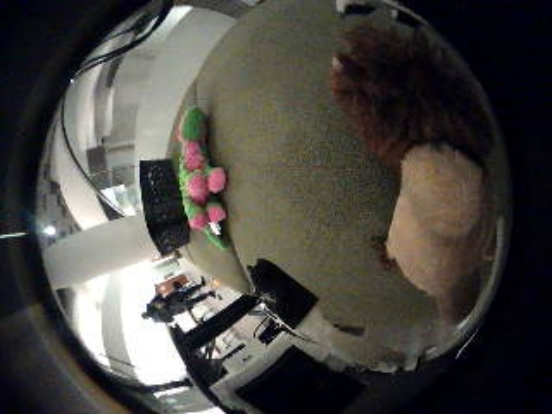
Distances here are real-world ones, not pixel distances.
**Question:** How far are the spot at pixel (x=271, y=185) and the spot at pixel (x=352, y=209) from each other?
**Answer:** Around 3.9 inches.

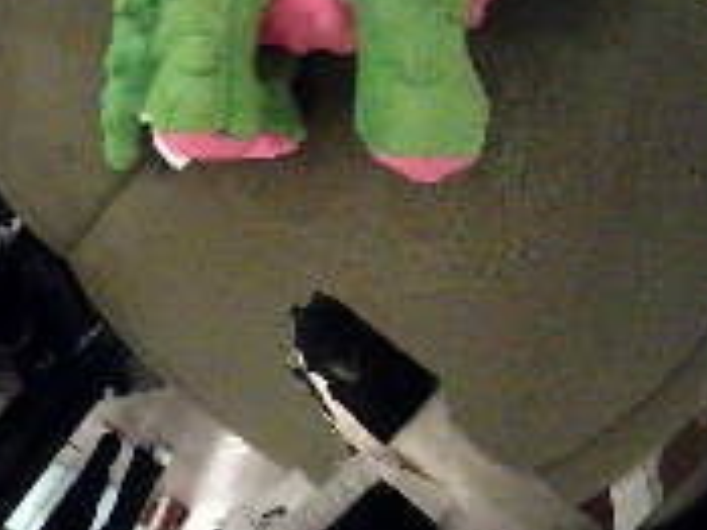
**Question:** How far are the spot at pixel (x=478, y=54) and the spot at pixel (x=397, y=208) from each other?
**Answer:** Around 3.3 inches.

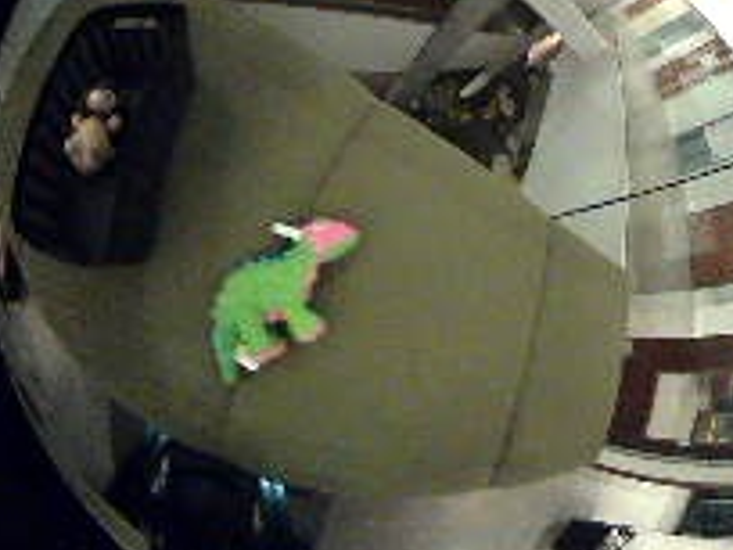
**Question:** How far are the spot at pixel (x=350, y=30) and the spot at pixel (x=673, y=318) from each other?
**Answer:** Around 221.0 inches.

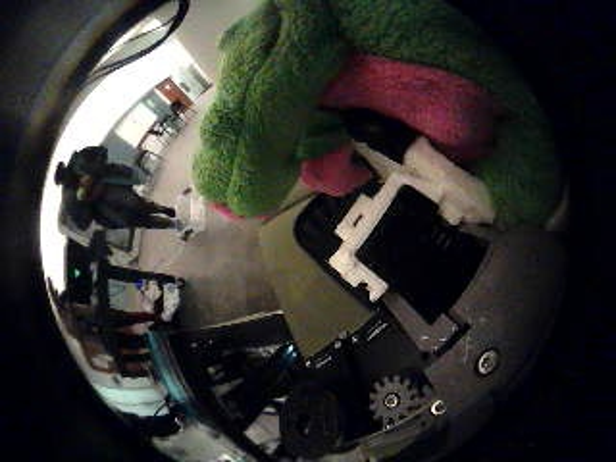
**Question:** How far are the spot at pixel (x=264, y=280) and the spot at pixel (x=183, y=154) from each other?
**Answer:** Around 123.4 inches.

